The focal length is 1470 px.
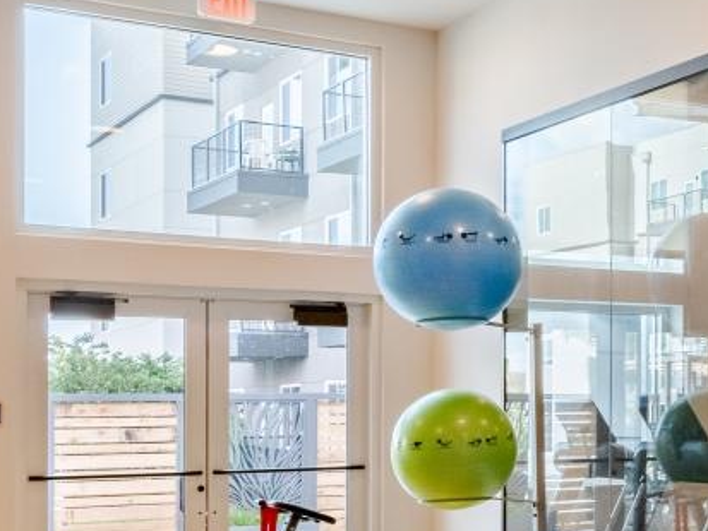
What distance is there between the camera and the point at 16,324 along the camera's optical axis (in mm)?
7268

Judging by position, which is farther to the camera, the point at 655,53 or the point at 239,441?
the point at 239,441

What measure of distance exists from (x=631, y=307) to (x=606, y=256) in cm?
29

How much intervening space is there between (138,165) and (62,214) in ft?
1.36

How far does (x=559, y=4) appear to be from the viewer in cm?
682

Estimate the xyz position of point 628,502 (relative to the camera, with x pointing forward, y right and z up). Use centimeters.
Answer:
(611, 113, -100)

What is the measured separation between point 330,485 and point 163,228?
147 centimetres

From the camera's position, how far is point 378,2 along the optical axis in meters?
7.60

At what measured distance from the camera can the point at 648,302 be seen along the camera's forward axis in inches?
234

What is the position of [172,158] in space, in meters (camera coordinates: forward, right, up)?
(7.62, -0.80, 0.50)

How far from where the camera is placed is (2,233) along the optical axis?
23.9ft

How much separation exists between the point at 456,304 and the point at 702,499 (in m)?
1.22

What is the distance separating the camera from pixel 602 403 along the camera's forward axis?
624 centimetres

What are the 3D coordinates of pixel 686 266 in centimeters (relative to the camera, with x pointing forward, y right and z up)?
(574, 129, 1)

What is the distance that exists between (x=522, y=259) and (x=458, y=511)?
6.26ft

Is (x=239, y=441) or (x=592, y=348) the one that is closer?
(x=592, y=348)

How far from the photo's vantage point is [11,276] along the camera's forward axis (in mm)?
7274

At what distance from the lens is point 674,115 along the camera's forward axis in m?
5.81

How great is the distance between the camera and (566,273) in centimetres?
650

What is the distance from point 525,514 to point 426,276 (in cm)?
179
